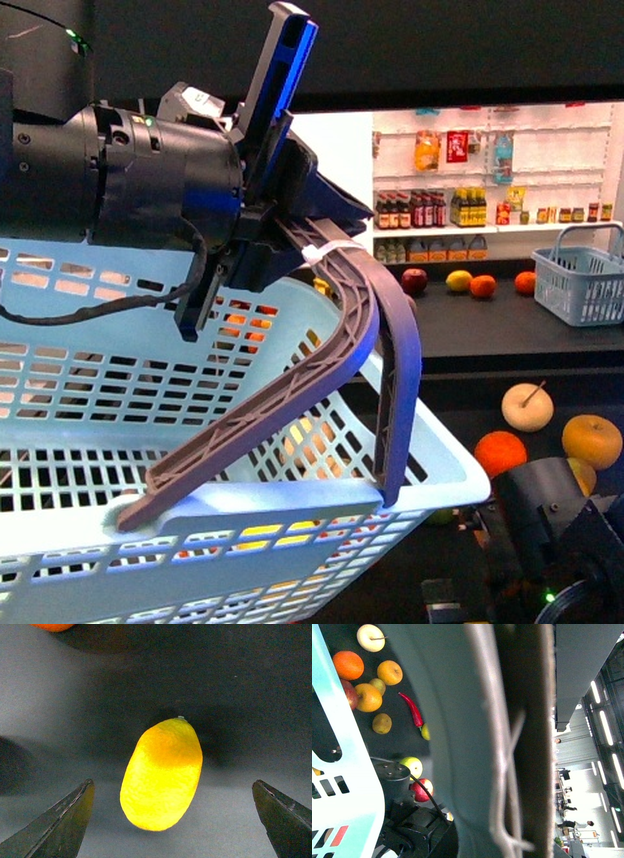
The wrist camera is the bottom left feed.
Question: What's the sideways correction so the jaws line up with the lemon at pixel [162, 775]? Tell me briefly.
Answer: Around 4 mm to the left.

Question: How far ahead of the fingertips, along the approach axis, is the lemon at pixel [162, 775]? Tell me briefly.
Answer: 16 mm along the approach axis.

